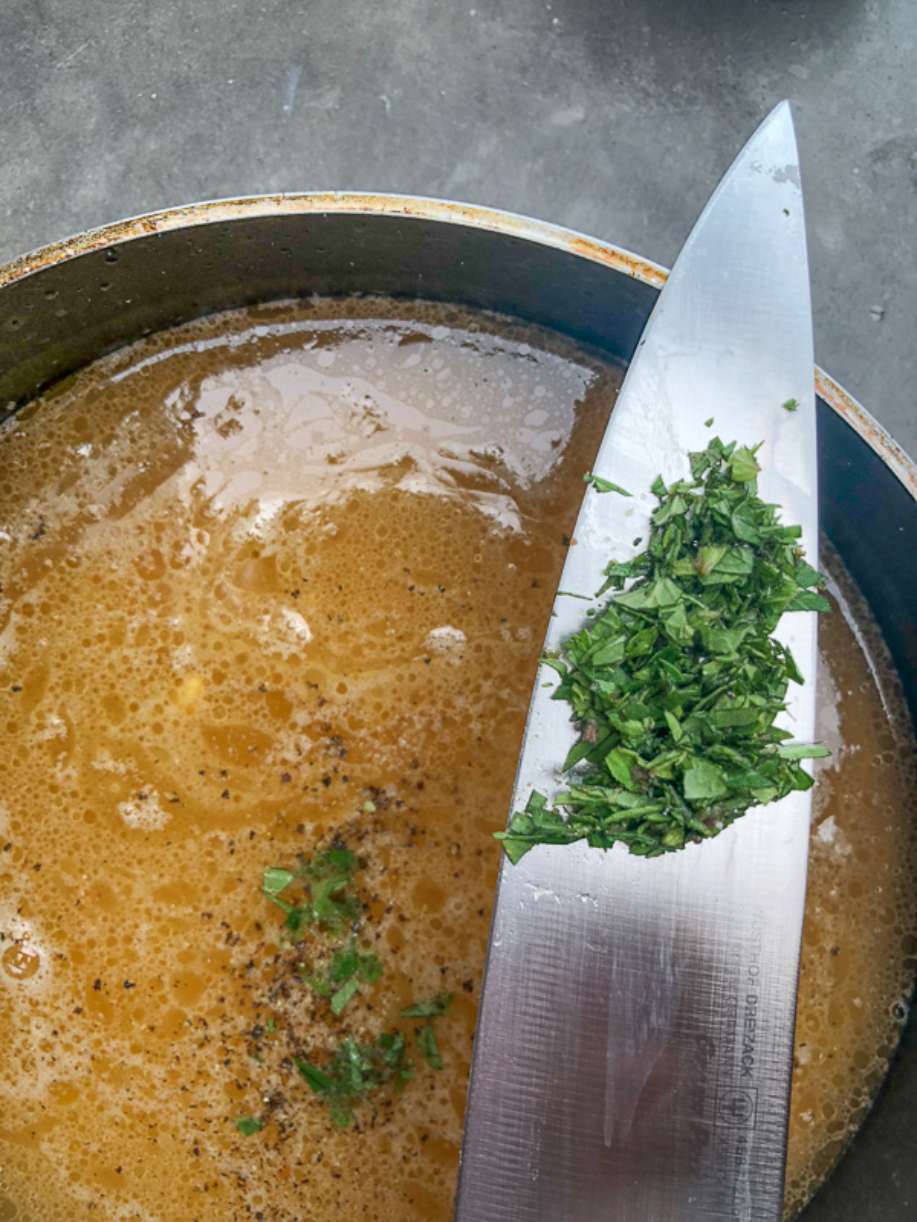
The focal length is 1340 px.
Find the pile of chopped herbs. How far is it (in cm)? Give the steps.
Pixel: (683, 674)
Endpoints: (622, 842), (757, 448)
Size in pixels = sqrt((757 - 622)^2 + (842 - 448)^2) = 416 px
True size: about 6.2 cm
Distance from the camera = focal length * true size / size in pixels = 1340 * 6.2 / 416 = 20.0 cm
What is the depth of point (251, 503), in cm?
25.1
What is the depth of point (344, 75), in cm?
25.3
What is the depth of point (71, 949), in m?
0.247
